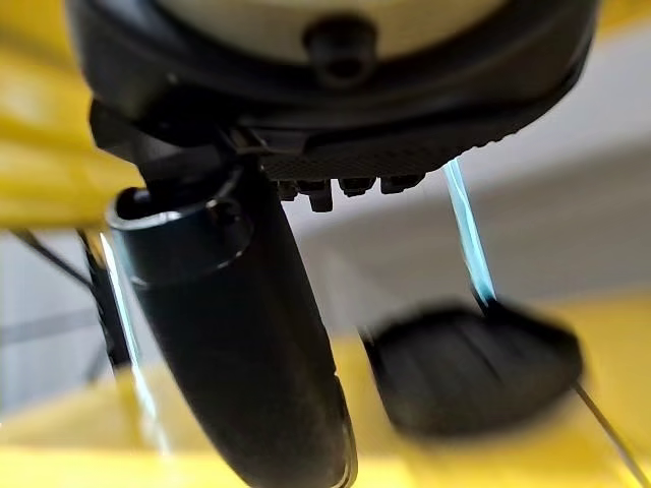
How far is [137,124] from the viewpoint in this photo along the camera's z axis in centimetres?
5.6

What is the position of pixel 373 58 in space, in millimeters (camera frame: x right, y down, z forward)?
(7, -30, 47)

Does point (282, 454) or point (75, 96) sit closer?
point (282, 454)

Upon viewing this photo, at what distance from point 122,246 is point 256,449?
0.054m

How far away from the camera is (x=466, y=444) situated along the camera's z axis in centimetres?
16.1

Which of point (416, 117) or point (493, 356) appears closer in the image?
point (416, 117)

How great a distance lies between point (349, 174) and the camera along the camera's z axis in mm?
77

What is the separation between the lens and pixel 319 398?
0.070 meters

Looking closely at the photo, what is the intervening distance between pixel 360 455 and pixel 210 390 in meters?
0.154

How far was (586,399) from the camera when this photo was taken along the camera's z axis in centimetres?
16.6

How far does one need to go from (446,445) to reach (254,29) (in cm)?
19.5

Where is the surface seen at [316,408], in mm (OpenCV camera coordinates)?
(-2, 36, 70)

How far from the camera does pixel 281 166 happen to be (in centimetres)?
7.0

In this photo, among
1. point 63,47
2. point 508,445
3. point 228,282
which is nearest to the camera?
point 228,282

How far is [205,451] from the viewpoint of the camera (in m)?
0.225

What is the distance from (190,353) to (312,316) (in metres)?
0.026

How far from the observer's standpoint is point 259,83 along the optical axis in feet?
0.162

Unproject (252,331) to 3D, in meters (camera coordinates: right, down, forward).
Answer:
(-0.014, 0.015, 0.058)

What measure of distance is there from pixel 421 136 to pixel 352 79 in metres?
0.019

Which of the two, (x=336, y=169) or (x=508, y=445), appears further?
(x=508, y=445)

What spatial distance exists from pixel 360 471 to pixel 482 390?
0.083 m

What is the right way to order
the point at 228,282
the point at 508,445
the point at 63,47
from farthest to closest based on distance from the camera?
the point at 63,47
the point at 508,445
the point at 228,282

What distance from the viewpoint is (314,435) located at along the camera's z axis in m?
0.074
